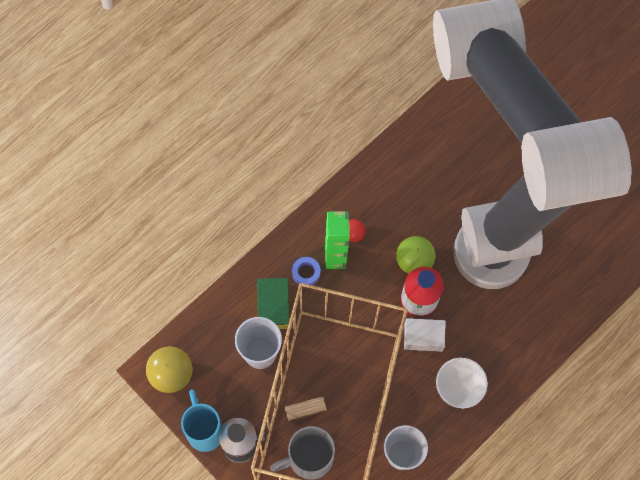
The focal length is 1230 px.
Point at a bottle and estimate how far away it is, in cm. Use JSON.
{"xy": [238, 440], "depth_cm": 206.3}
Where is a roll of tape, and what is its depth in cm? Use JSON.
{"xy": [306, 262], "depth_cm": 229.0}
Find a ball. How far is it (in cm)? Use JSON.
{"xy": [356, 230], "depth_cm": 228.4}
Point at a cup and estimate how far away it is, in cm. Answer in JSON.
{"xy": [258, 341], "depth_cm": 225.5}
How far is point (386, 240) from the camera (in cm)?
232.3
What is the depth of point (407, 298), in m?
2.209
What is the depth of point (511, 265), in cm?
227.5
